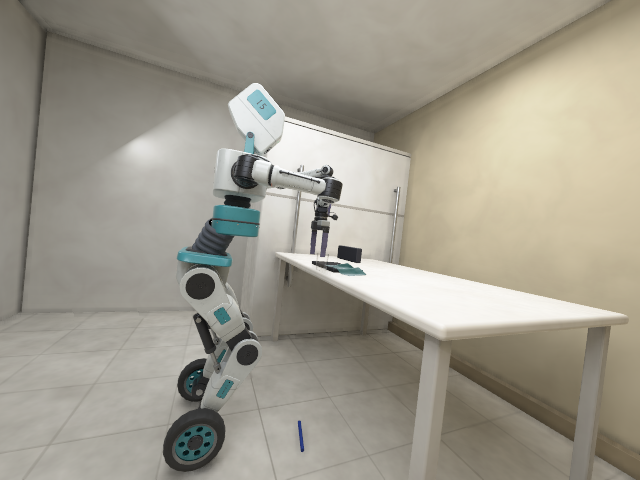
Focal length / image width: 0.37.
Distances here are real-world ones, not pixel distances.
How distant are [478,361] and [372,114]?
2.585 m

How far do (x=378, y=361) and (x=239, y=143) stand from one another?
2.490 meters

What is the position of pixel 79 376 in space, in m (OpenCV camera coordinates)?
(-1.327, 0.753, 1.387)

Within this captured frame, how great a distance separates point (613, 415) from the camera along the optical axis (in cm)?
121.3

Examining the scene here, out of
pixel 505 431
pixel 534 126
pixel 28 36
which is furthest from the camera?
pixel 28 36

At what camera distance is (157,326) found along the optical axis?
213.8 cm

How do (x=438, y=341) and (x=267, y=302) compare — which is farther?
(x=267, y=302)

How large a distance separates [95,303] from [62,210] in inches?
33.89

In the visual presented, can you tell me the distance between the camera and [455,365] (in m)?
1.929

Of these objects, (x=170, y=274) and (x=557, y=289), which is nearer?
(x=557, y=289)

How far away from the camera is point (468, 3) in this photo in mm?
1460

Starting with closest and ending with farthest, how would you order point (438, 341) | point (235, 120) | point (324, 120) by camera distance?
point (438, 341) → point (235, 120) → point (324, 120)

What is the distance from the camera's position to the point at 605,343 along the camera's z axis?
97.3cm

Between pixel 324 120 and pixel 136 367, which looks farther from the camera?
pixel 324 120

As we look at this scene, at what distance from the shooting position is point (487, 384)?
67.09 inches

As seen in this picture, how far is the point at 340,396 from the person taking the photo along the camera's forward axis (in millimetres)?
1461

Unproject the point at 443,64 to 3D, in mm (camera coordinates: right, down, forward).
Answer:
(964, -1371, 1963)

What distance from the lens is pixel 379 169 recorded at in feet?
8.276

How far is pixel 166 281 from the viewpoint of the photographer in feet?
8.216

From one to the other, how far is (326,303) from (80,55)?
304.9 centimetres

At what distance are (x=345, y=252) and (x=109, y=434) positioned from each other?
132.0cm

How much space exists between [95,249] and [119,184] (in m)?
0.626

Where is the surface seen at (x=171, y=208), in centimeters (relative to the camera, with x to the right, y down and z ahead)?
(-146.8, -31.1, 248.5)
